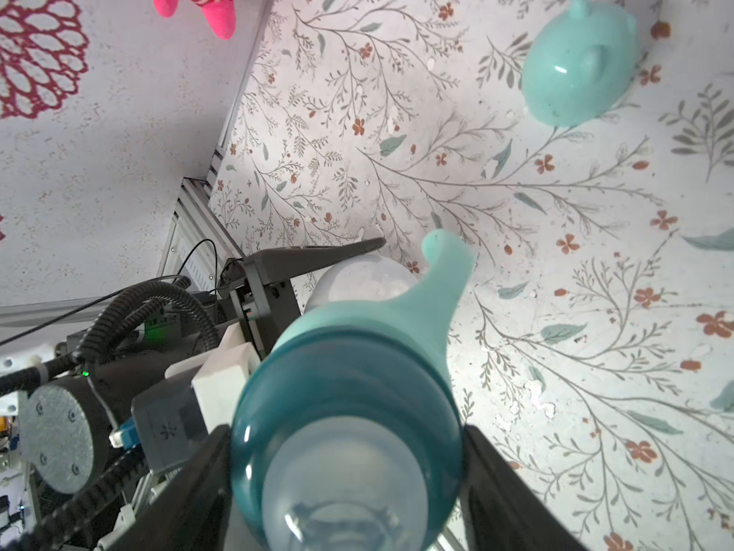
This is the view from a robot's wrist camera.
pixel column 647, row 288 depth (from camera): 0.23 meters.
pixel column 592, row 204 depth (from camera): 0.24 meters.
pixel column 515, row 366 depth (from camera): 0.28 meters.
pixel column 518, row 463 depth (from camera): 0.28 meters.
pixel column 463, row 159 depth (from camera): 0.29 meters.
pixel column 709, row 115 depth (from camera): 0.21 meters.
